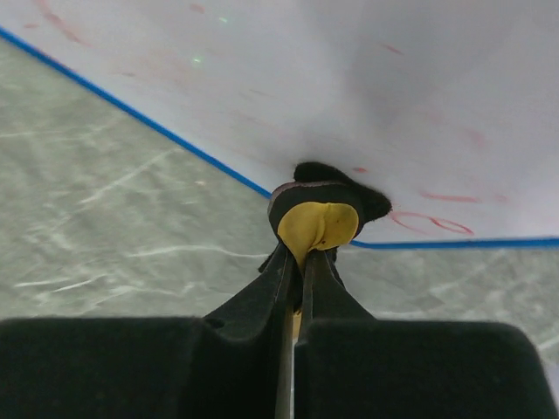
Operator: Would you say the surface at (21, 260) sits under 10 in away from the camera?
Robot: Yes.
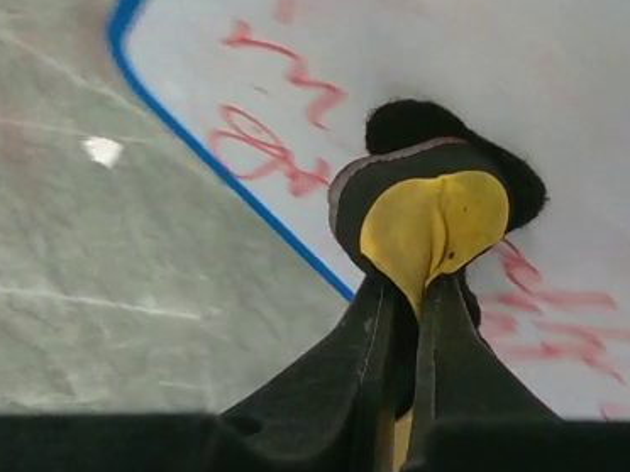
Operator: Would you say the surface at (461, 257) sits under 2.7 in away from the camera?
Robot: No.
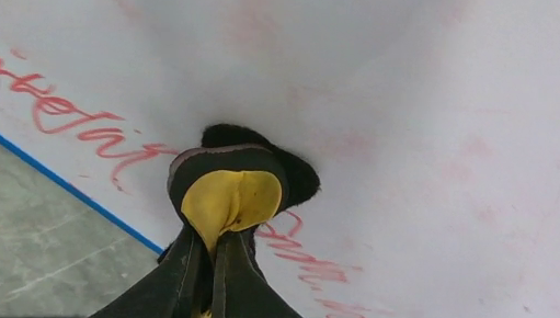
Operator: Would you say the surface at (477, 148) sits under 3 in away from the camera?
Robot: No.
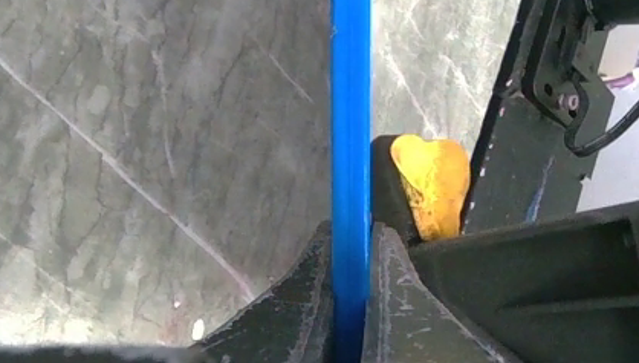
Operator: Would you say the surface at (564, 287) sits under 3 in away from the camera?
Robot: No.
